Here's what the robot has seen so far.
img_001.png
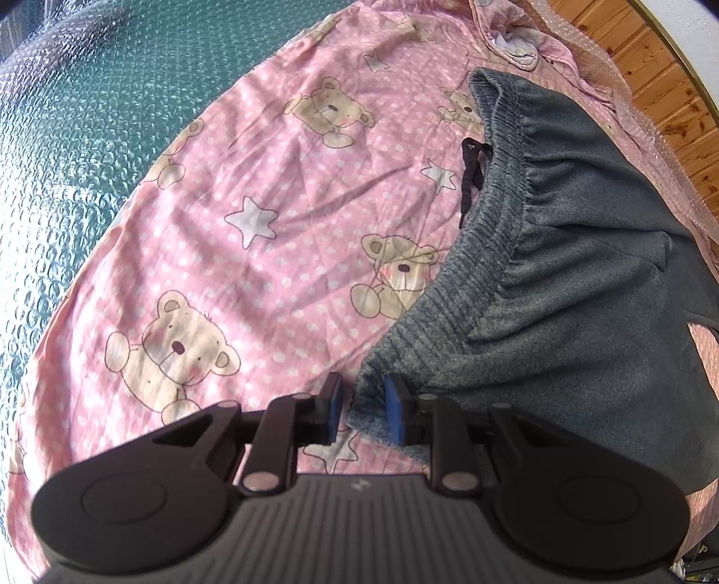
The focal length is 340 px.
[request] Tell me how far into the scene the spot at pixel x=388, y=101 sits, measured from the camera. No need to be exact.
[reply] 227 mm
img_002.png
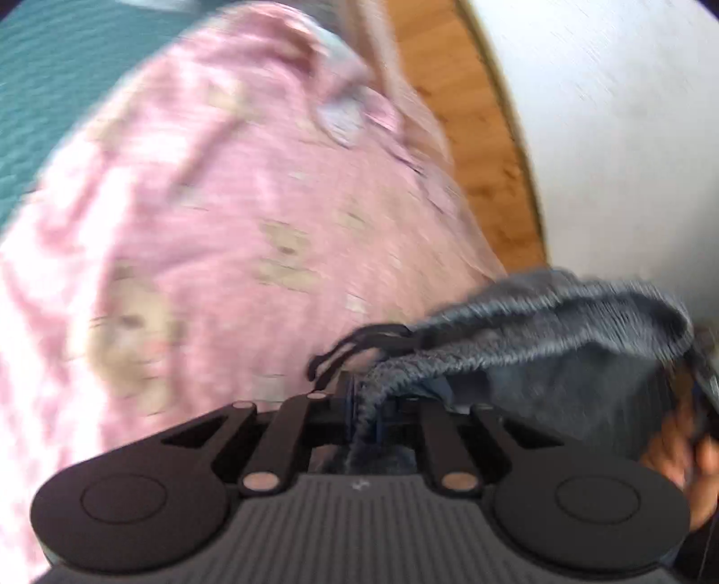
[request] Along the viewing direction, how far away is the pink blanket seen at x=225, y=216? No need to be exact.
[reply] 189 mm
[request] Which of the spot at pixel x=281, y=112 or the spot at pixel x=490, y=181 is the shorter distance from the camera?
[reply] the spot at pixel x=281, y=112
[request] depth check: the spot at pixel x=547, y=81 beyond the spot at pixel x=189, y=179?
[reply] yes
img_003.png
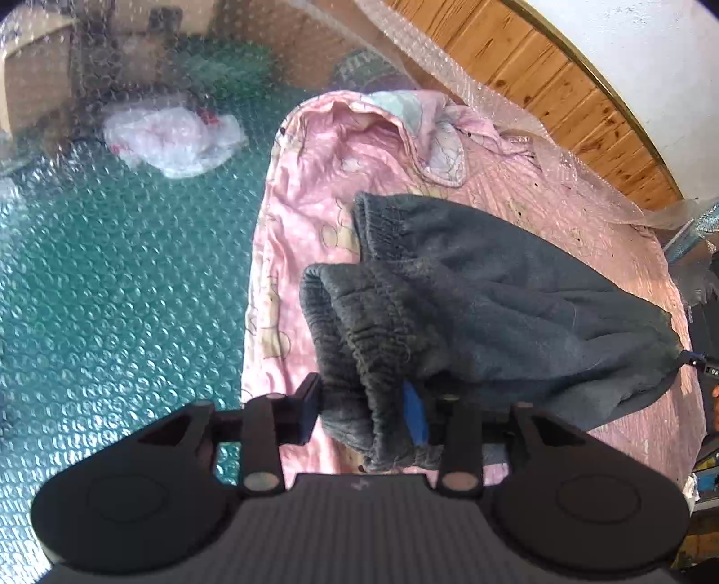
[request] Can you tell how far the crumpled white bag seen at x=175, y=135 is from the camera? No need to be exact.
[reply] 224 mm
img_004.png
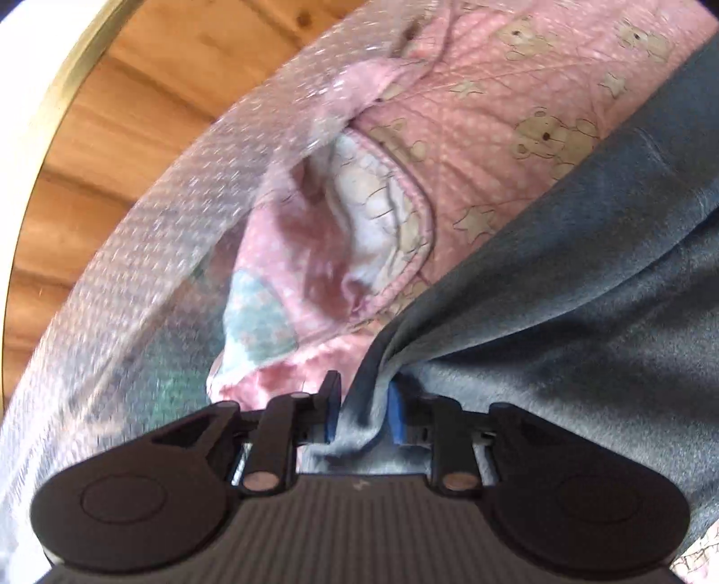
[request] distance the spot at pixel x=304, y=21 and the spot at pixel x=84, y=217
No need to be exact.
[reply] 244 mm
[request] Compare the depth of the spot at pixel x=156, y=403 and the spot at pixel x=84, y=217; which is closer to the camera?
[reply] the spot at pixel x=84, y=217
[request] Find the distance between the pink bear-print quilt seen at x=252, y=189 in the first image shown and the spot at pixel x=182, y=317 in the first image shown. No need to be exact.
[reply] 80 mm
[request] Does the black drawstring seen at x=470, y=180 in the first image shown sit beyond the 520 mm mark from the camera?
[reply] no
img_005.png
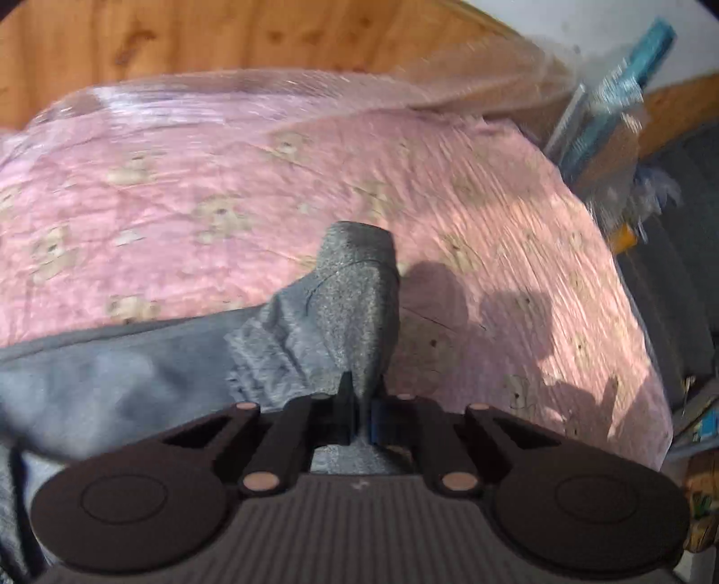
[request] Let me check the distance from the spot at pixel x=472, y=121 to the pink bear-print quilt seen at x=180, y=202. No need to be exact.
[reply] 543 mm
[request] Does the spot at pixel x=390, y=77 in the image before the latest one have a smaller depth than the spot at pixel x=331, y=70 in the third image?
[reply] yes
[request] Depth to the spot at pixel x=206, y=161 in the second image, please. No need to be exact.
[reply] 181 mm
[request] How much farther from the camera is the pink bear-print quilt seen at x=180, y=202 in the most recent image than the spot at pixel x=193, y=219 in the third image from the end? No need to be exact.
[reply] 51 mm
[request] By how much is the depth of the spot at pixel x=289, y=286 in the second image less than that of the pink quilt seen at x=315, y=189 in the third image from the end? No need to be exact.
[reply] 44 mm
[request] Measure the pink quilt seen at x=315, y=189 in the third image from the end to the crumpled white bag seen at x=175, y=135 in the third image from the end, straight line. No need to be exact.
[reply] 134 mm
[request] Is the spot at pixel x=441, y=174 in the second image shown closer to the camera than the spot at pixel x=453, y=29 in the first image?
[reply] no
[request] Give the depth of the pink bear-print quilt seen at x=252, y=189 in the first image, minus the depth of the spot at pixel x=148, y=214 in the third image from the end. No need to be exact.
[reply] -33 mm
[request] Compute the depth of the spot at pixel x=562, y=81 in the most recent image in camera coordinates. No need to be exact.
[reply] 476 mm
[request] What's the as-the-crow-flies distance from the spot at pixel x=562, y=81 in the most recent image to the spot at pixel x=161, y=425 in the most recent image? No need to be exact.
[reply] 823 mm
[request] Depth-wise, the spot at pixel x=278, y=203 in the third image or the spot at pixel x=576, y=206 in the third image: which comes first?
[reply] the spot at pixel x=278, y=203 in the third image
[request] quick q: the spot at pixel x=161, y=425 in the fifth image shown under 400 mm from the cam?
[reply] yes
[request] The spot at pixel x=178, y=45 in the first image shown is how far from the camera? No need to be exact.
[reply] 189 mm
